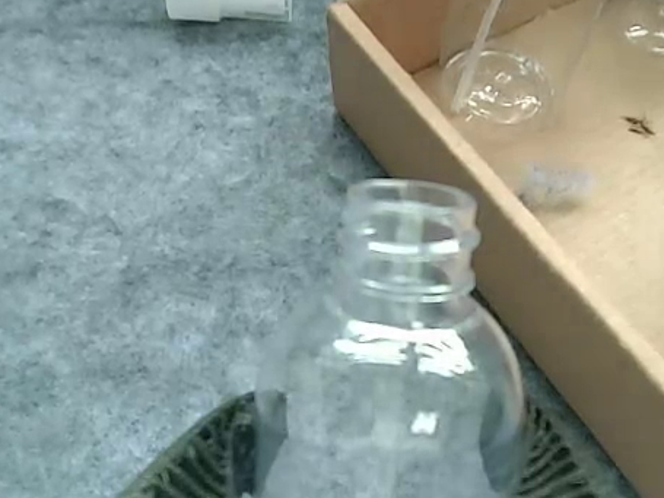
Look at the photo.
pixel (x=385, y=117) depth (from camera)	0.182 m
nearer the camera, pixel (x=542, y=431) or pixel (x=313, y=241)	pixel (x=542, y=431)
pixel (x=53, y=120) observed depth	0.216 m
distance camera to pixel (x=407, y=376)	0.090 m
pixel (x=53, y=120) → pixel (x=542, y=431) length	0.179 m
